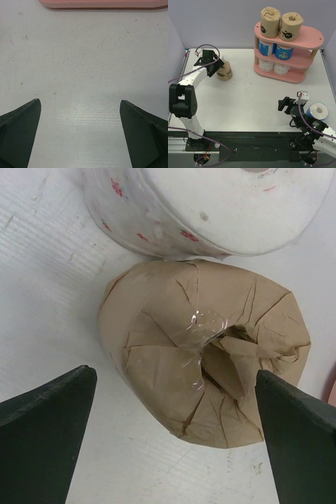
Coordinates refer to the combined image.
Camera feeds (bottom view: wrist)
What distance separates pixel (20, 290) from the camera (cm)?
About 21.4 centimeters
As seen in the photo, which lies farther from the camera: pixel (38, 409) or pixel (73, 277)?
Pixel (73, 277)
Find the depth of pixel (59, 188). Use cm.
About 21.0 centimeters
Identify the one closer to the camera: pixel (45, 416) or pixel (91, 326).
Pixel (45, 416)
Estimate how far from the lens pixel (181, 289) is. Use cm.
About 13.9 centimeters
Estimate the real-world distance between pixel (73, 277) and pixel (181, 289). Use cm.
About 11.6 centimeters
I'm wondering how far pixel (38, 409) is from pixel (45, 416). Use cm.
About 0.6 centimeters
